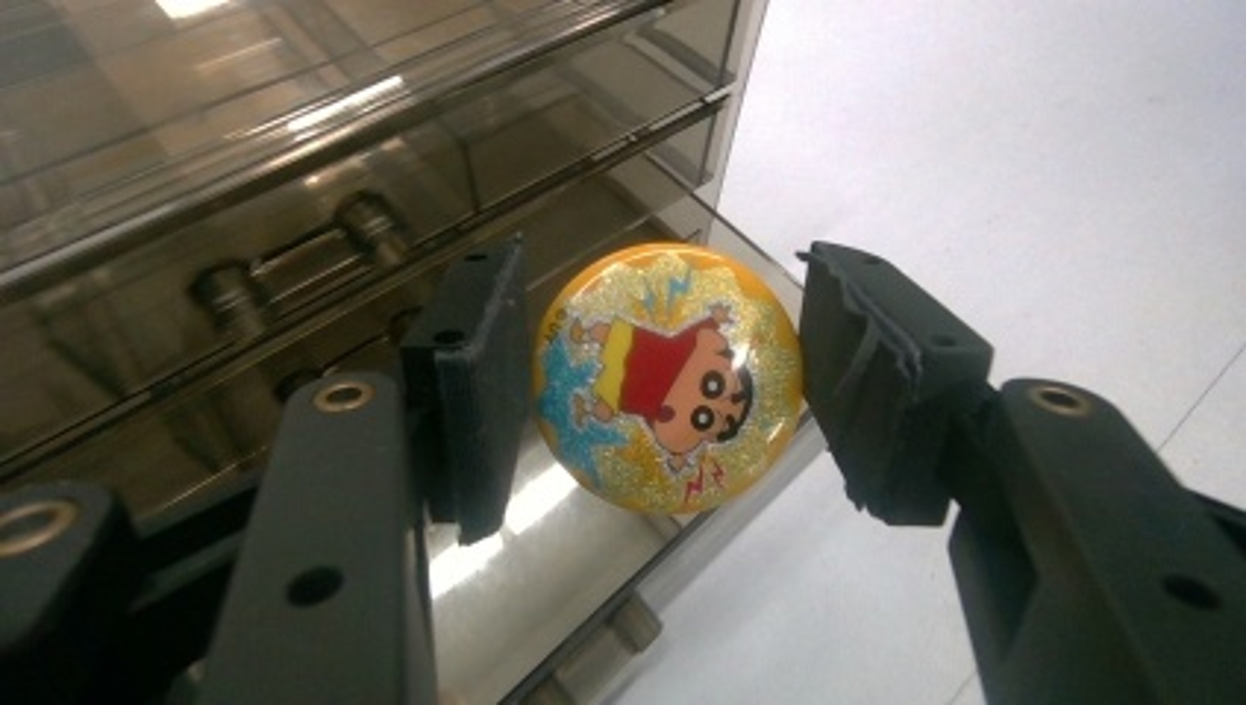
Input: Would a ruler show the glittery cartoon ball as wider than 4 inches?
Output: No.
